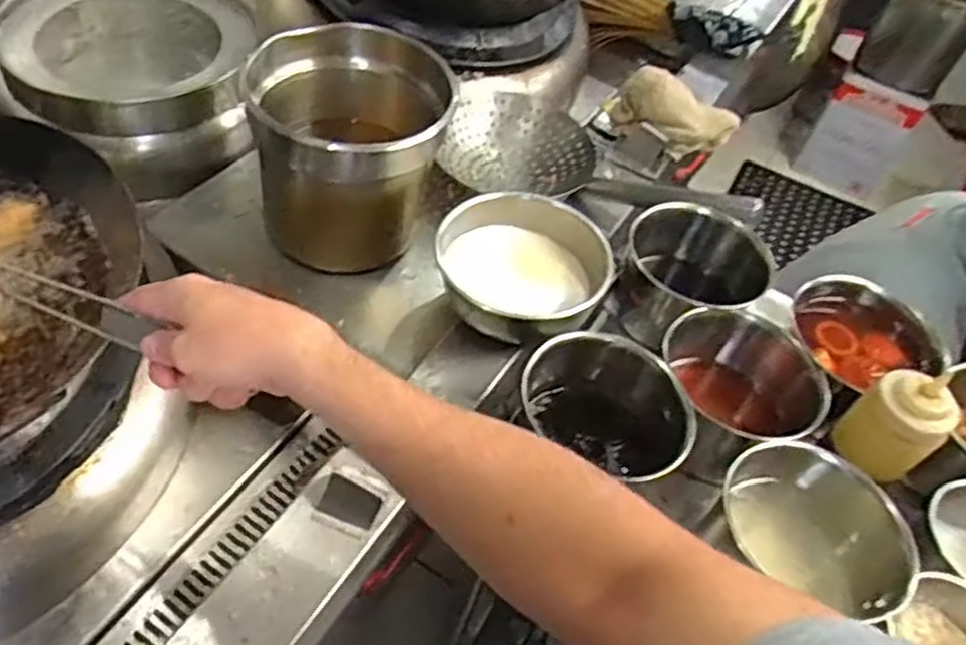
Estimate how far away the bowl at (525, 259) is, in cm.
85.2
